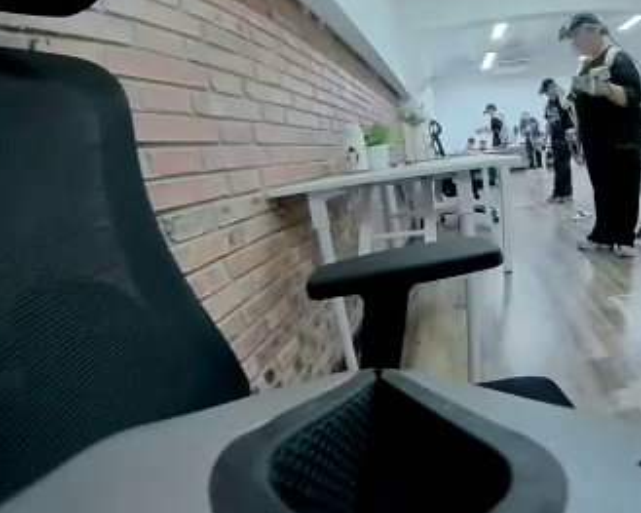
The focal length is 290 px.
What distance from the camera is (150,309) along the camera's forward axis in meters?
0.323

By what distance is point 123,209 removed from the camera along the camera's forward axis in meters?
0.335

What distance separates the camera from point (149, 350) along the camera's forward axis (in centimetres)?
30.3

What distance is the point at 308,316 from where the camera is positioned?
3.125 ft

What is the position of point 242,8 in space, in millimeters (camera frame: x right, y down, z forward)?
(-270, -734, 711)

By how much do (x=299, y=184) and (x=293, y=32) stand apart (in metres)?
0.644

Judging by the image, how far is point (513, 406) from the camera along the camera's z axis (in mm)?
69

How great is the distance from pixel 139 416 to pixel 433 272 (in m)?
0.355

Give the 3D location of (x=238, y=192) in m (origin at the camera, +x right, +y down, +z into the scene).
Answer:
(-0.204, -0.155, 0.711)

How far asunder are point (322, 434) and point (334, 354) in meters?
1.061

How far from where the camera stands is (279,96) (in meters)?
0.893

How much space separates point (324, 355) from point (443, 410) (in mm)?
1003

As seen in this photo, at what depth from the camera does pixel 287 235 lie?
2.922 ft

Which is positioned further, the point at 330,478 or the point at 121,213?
the point at 121,213

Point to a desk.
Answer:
[394, 182]

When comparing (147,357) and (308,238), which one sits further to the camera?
(308,238)

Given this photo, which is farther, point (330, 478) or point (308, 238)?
point (308, 238)

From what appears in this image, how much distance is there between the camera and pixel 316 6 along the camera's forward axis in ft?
3.452
